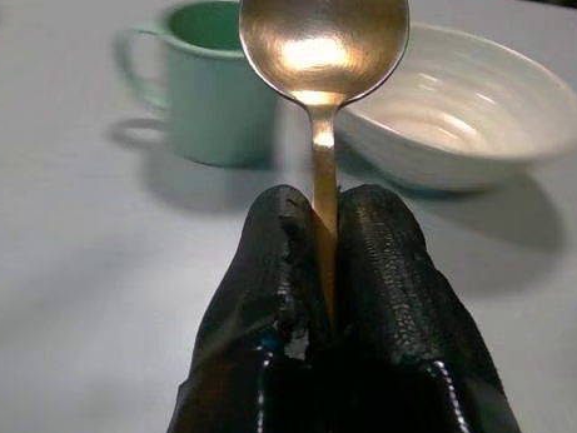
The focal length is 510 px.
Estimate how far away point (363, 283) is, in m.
0.069
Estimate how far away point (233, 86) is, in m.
0.291
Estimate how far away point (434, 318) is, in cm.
6.2
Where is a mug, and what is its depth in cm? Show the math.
Pixel: (218, 106)
Edge pixels: (167, 9), (232, 165)
Size in the image = sqrt((232 - 167)**2 + (165 - 9)**2) = 169 px
Physical size ~ 10.5 cm
Distance = focal length * physical size / size in the image = 510 * 10.5 / 169 = 31.7 cm
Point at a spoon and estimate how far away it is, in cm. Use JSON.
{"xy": [324, 10], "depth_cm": 13.0}
